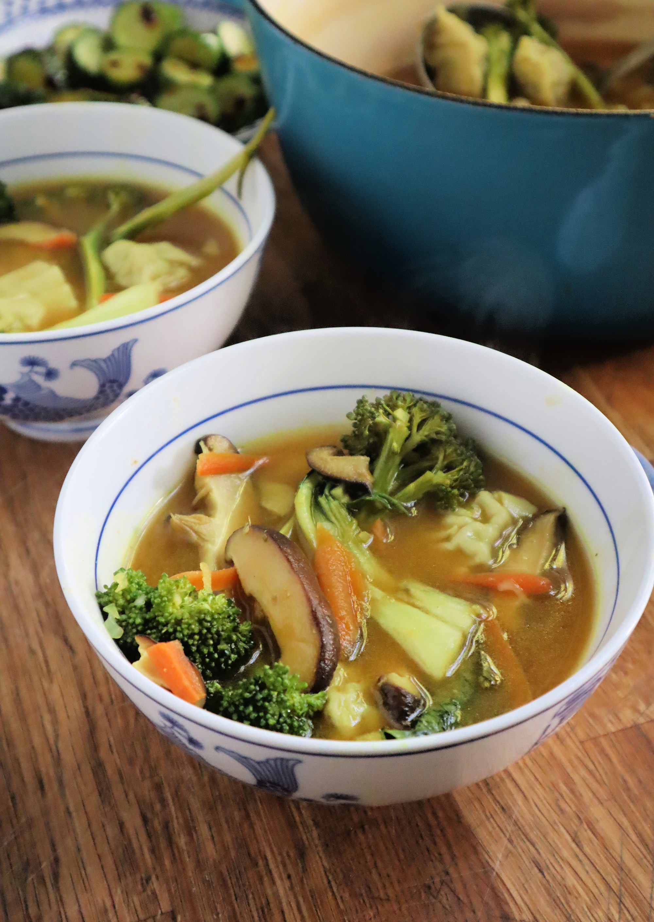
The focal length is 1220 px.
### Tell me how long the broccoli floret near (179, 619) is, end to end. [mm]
It measures roughly 40 millimetres.

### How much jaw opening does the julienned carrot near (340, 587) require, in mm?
Something like 11 millimetres.

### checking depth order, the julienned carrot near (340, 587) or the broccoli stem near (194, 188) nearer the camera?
The julienned carrot is closer.

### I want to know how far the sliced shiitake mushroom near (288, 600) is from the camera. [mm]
Somewhere near 296 millimetres.

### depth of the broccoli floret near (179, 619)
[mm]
It's about 294 millimetres away.

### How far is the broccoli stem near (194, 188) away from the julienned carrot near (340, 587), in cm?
roughly 18 centimetres

